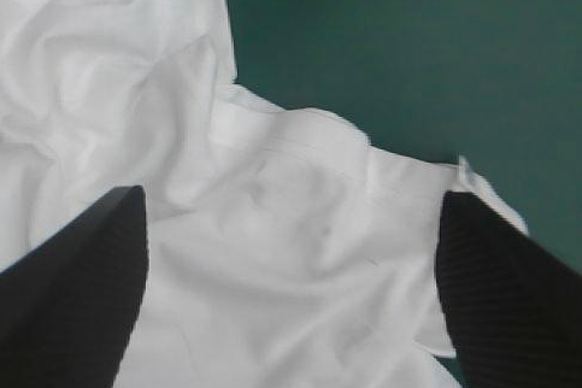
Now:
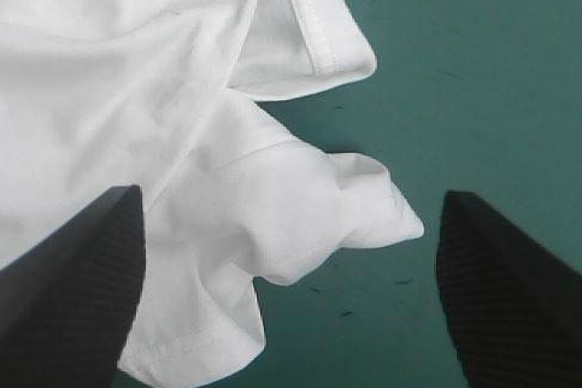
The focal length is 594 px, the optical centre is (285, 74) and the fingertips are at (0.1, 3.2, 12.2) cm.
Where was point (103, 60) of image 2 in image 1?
[303, 299]
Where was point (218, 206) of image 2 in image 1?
out of view
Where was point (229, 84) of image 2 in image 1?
[413, 337]
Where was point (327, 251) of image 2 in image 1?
out of view
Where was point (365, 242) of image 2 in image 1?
out of view
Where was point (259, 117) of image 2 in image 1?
[439, 376]
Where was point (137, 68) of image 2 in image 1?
[331, 306]
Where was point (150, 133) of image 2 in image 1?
[333, 373]
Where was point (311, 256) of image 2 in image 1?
out of view
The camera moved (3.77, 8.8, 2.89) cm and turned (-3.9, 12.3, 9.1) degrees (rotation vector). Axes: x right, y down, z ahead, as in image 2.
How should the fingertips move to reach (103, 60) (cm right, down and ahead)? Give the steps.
In image 1: (303, 299)
Lens distortion: small
Corrected for the turn = (303, 299) rotated by (3.9, -12.3, -9.1) degrees = (208, 260)
Parallax in y = 260 - 60 = 200 px
Pixels from centre = 260 - 74 = 186 px
Depth = (focal length · move down - pixels from centre · move ahead) / parallax = (594 · 8.8 - 186 · 2.89) / 200 = (5227.2 - 537.54) / 200 = 4689.66 / 200 = 23.4 cm
Right of the camera = (x - centre x) · depth / focal length = (103 - 285) · 23.4 / 594 = -7.2 cm
Down from the camera = (y - centre y) · depth / focal length = (60 - 74) · 23.4 / 594 = -0.6 cm
Offset = (right, down, depth) - fingertips = (-7.2, -0.6, 23.4) - (0.1, 3.2, 12.2) = (-7.3, -3.8, 11.2) cm
Is that point where the fingertips would close? no
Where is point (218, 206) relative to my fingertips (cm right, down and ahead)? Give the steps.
In image 1: out of view, so can't triangulate
Estimated depth ≈ 24.2 cm
Right of the camera = (x - centre x) · depth / focal length = (218 - 285) · 24.2 / 594 = -2.7 cm
Down from the camera = (y - centre y) · depth / focal length = (206 - 74) · 24.2 / 594 = 5.4 cm
Offset = (right, down, depth) - fingertips = (-2.7, 5.4, 24.2) - (0.1, 3.2, 12.2) = (-2.8, 2.2, 12.0) cm
Is that point where the fingertips would close? no
